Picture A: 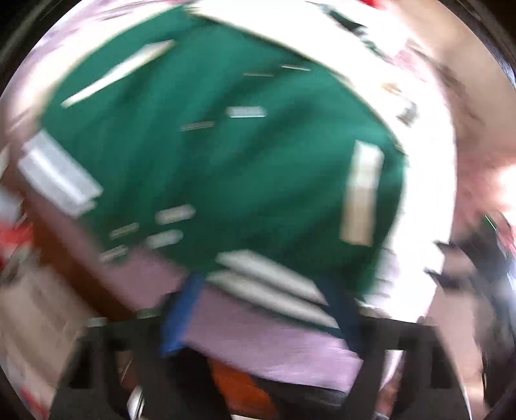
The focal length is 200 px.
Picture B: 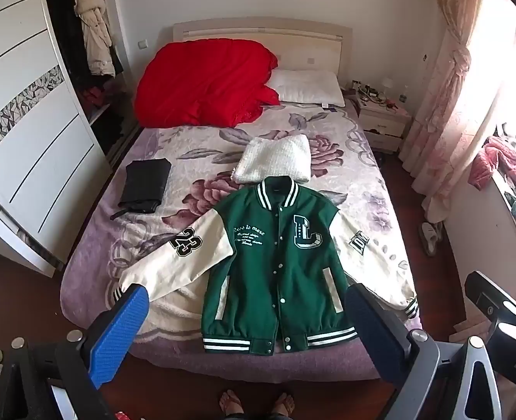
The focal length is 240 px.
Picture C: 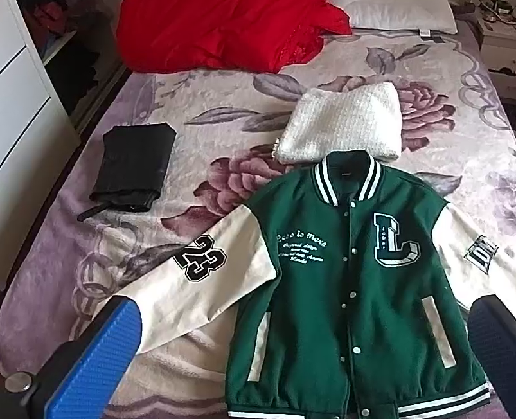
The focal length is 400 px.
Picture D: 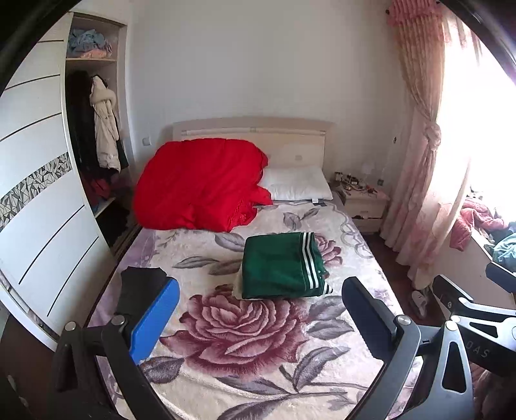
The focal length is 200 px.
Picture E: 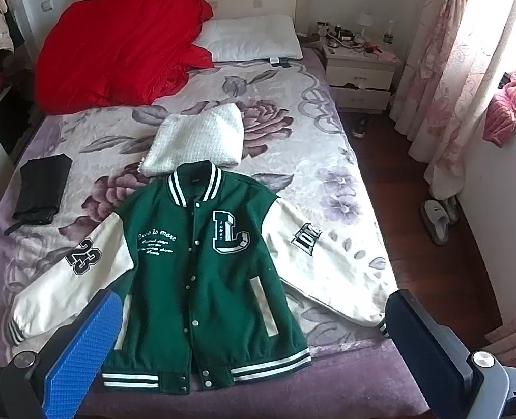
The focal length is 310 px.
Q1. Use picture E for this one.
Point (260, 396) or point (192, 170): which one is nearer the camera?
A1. Point (260, 396).

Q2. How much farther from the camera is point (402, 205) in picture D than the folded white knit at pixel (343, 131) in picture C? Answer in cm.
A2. 29.1cm.

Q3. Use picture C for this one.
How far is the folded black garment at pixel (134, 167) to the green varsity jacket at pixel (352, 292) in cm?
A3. 70.6cm.

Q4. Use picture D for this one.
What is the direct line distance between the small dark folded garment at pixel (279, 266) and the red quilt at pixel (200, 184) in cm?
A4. 74.5cm.

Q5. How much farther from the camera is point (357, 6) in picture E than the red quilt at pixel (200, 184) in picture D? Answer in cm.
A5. 41.0cm.

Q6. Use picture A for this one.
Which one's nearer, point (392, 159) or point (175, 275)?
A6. Point (175, 275).

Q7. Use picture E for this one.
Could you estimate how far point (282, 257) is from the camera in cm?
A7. 84.8cm.

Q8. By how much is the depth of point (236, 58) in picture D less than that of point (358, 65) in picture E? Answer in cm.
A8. 36.8cm.

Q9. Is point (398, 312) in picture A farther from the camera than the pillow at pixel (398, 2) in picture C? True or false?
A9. False.

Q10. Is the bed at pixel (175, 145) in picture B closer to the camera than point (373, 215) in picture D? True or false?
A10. True.

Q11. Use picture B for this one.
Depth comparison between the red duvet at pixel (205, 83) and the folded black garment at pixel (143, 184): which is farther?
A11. The red duvet.

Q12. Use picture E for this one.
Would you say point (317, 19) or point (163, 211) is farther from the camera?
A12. Point (317, 19).

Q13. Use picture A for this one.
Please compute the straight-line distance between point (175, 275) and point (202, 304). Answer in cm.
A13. 4.8cm.

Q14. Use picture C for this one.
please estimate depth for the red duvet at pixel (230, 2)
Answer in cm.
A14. 135.5cm.

